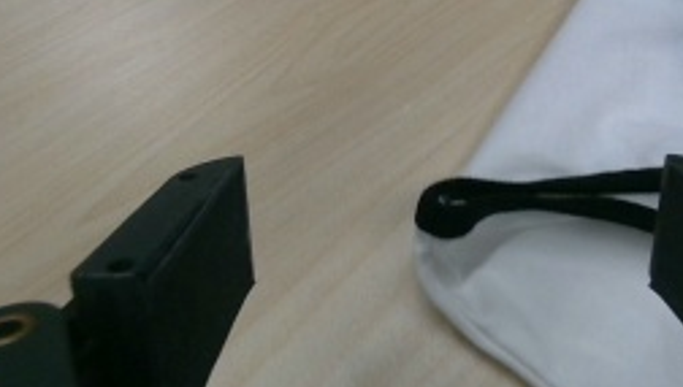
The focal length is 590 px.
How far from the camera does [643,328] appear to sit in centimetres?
13.7

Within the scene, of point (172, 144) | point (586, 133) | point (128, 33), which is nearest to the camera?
point (586, 133)

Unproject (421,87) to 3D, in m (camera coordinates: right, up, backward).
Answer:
(0.025, 0.033, -0.178)

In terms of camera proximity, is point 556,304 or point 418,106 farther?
point 418,106

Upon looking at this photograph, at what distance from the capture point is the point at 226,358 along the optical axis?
0.153 m

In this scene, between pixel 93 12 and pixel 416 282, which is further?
pixel 93 12

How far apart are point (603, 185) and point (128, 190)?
13.5 cm

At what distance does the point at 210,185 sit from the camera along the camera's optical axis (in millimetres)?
87

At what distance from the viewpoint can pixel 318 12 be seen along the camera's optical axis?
198 mm

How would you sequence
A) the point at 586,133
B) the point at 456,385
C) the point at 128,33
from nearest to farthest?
the point at 456,385
the point at 586,133
the point at 128,33

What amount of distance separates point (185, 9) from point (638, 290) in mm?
170

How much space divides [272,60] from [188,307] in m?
0.128

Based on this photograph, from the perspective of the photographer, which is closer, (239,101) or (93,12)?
(239,101)

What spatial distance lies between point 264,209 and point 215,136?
0.030 m

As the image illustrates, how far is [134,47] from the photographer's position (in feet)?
0.666

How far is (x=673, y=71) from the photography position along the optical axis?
0.542 ft

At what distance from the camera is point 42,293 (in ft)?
0.554

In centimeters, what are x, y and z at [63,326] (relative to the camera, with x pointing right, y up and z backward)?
(-3.0, -1.4, -6.8)

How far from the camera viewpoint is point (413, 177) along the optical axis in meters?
0.166

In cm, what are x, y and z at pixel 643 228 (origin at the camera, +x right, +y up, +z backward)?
(7.9, -0.9, -14.6)

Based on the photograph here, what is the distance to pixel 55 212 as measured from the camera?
7.08 inches

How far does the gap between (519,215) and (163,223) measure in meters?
0.104
